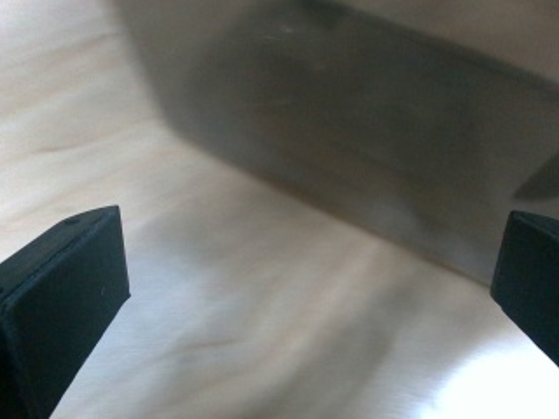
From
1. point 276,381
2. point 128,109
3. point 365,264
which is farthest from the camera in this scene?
point 128,109

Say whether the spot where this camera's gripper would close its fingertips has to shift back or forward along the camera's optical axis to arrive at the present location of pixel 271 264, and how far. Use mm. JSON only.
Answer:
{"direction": "forward", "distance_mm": 27}

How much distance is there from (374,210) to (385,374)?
6.0 centimetres

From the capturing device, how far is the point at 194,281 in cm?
13.6

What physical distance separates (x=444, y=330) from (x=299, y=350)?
0.168 ft

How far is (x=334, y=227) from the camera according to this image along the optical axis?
0.490ft

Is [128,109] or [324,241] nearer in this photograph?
[324,241]

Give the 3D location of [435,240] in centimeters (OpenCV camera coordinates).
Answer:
(6.0, 1.2, 14.6)

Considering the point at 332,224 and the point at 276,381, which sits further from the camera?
the point at 332,224

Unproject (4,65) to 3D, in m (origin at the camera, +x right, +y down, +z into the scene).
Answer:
(-0.135, -0.071, 0.183)

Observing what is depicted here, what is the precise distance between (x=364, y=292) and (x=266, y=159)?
0.066m

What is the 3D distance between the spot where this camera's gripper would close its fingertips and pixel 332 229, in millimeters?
38

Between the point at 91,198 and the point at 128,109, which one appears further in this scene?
the point at 128,109

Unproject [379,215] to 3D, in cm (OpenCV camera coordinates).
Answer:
(4.0, 0.2, 15.0)

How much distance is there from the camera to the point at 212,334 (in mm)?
128

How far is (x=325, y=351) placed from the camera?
0.127 m

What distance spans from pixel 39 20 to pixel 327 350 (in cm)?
22.1

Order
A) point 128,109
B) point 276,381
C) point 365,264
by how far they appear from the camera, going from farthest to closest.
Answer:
point 128,109, point 365,264, point 276,381

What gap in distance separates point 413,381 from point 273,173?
92mm

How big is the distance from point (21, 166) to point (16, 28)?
3.67 inches

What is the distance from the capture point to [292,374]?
0.123 m

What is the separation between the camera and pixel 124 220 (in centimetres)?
14.6

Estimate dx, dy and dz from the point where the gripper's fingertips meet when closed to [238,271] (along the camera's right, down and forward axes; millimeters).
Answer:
(-23, 15, 25)

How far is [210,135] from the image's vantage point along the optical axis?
164 millimetres

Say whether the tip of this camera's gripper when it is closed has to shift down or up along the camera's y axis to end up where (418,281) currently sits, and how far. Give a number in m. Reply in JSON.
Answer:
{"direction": "down", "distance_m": 0.019}

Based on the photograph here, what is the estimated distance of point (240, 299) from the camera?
0.440ft

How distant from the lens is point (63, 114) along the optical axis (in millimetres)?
170
